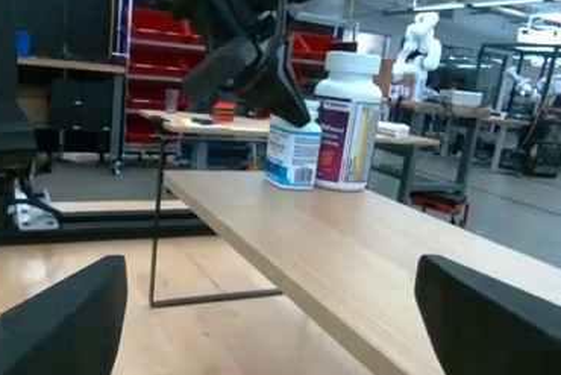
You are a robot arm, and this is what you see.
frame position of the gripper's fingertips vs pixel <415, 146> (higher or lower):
lower
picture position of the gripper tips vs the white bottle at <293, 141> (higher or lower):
lower
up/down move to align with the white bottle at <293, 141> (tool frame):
5.9 cm down
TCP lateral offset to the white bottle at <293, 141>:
5.1 cm right
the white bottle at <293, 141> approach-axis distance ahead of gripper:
32.7 cm
